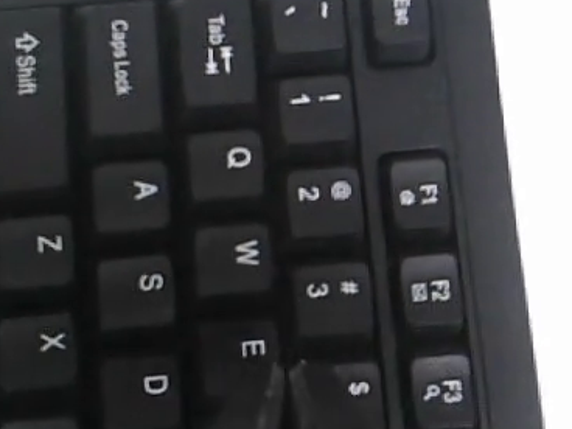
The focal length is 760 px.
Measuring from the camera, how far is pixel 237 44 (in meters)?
0.155

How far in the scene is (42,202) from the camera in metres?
0.149

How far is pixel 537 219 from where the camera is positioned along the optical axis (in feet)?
0.541

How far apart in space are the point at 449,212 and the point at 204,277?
50 mm

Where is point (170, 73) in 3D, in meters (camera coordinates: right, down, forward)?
(-0.023, -0.028, 0.155)

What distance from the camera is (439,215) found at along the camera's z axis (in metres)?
0.150

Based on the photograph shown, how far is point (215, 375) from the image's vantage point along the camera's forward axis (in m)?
0.143

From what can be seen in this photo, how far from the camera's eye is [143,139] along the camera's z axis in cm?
15.1

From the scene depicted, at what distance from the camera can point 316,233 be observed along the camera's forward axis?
0.149 metres

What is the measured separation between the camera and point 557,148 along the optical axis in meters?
0.168

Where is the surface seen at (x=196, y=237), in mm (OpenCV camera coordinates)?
(-17, 4, 148)

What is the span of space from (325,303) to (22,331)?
2.26 inches

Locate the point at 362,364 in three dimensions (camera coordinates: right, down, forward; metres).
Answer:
(0.015, 0.028, 0.144)

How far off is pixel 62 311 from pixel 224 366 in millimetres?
33

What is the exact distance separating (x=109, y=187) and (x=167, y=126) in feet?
0.055

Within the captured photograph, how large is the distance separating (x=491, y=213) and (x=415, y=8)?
0.146 feet

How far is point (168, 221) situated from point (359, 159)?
0.132 ft

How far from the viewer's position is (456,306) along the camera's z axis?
14.7cm
